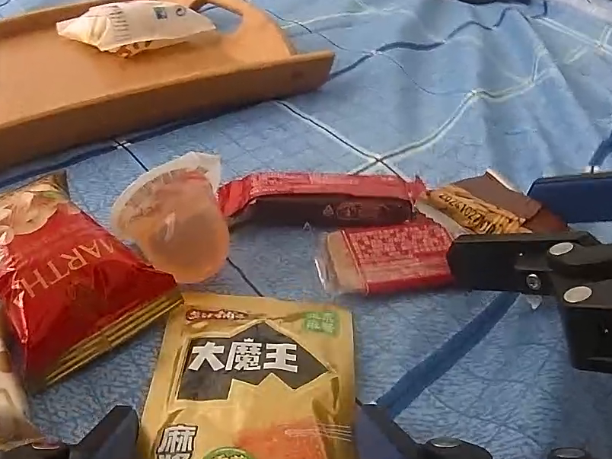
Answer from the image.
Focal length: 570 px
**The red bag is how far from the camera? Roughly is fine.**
around 18 cm

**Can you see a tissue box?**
no

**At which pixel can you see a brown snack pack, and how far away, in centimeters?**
column 488, row 205, 19 cm

